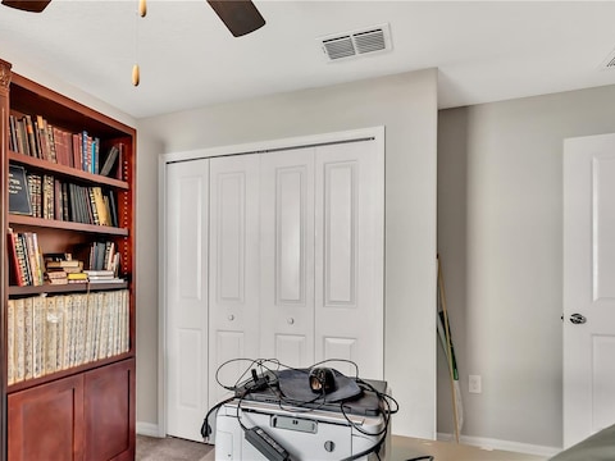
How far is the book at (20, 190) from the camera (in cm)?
210.6
